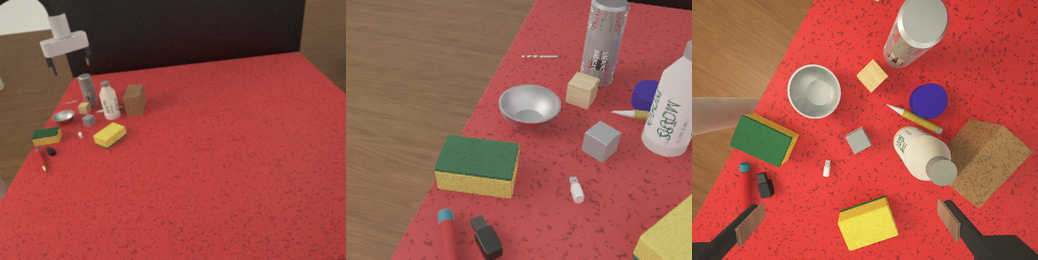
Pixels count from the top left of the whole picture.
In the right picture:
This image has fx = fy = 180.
The bottle @ 925,156 is at a depth of 21.6 cm.
The depth of the cube @ 858,140 is 30.4 cm.
The camera is separated from the cylinder @ 928,100 by 30.1 cm.
Seen from the camera, the plug @ 826,168 lies at a depth of 33.2 cm.
The can @ 916,31 and the bowl @ 814,91 are 19.7 cm apart.
In camera coordinates, the bowl @ 814,91 has a depth of 31.8 cm.
From the camera's viewpoint, the farther of the can @ 916,31 and the marker @ 918,119 is the marker.
Seen from the camera, pixel 817,31 lies at a depth of 30.5 cm.
